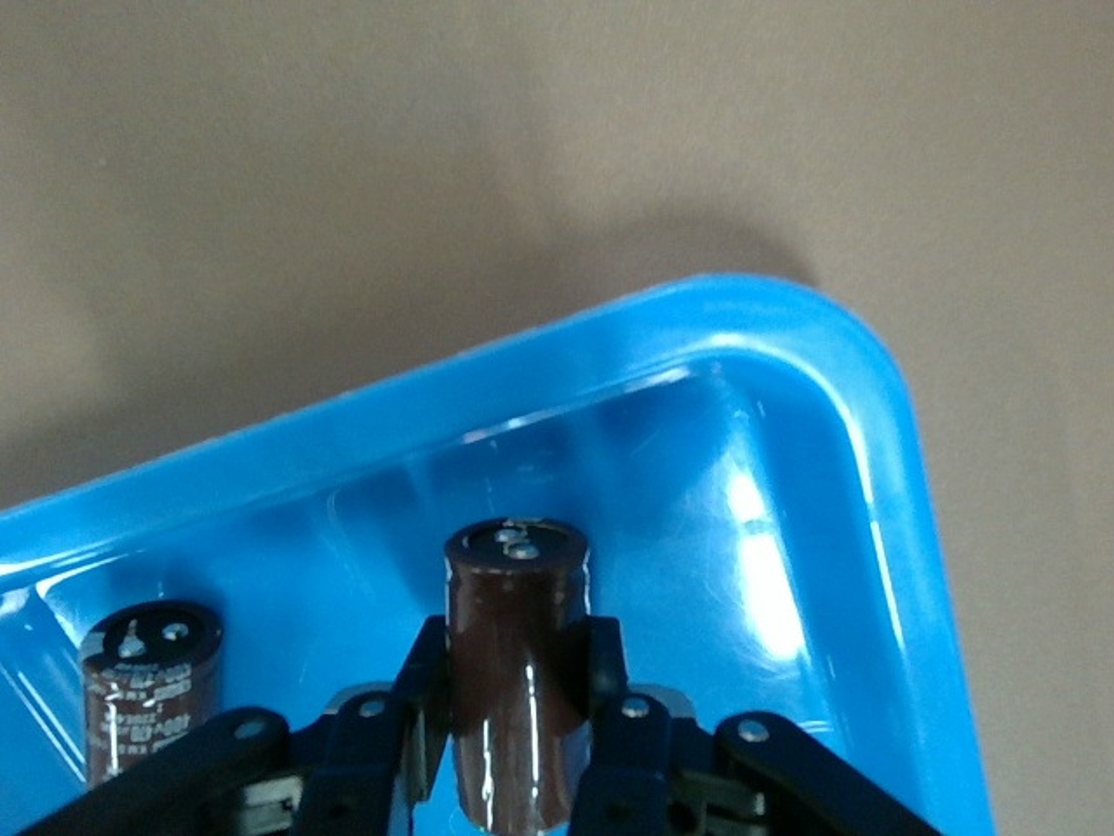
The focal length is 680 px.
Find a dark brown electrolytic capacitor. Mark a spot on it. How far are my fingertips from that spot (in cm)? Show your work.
Where the fingertips would meet: at (520, 680), depth ≈ 16.4 cm
Dark brown electrolytic capacitor: at (516, 570), depth ≈ 12.5 cm
Ahead = object depth - fingertip depth = 12.5 - 16.4 = -3.9 cm
Right of the fingertips ≈ 0.2 cm
Down from the fingertips ≈ -3.5 cm
Distance = √(ahead² + right² + down²) = √((-3.9)² + 0.2² + (-3.5)²) = 5.2 cm
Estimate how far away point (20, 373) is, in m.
0.162
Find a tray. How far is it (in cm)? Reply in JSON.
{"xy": [714, 425], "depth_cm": 15.4}
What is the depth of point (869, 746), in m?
0.165
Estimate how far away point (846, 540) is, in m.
0.137
